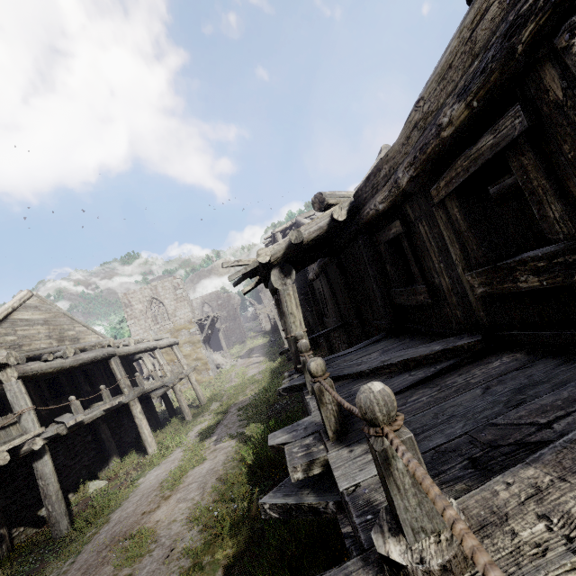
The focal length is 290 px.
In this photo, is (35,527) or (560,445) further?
(35,527)

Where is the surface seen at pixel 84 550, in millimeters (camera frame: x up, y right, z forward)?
(-5754, -4471, 6316)

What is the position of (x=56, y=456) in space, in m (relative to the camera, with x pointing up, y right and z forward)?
(-6.34, -8.70, 10.81)

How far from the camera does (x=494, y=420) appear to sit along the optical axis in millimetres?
2041

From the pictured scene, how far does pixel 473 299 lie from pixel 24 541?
13.9 m

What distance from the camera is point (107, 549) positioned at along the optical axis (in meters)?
6.04

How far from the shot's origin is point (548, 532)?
1.18m

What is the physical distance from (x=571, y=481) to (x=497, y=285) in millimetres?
2061

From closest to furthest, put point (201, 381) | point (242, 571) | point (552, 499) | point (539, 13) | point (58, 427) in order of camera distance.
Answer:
point (552, 499)
point (539, 13)
point (242, 571)
point (58, 427)
point (201, 381)

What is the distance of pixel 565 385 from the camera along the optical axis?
2078 millimetres

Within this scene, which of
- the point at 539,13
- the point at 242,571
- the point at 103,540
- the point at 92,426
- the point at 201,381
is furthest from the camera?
the point at 201,381

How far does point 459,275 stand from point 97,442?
15666 mm

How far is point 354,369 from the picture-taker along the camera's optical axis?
14.3 ft

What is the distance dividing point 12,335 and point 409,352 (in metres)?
15.3

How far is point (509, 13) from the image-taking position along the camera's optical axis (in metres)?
2.13

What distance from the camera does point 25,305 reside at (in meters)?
12.9

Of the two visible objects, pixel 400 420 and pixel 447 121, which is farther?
pixel 447 121

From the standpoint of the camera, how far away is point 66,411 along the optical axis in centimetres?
1215

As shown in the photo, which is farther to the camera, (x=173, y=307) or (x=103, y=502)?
(x=173, y=307)

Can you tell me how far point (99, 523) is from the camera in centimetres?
722

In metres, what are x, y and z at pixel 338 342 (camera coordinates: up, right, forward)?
(-2.50, 2.34, 13.24)

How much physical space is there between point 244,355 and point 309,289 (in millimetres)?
23526

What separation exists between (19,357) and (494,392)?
40.5ft
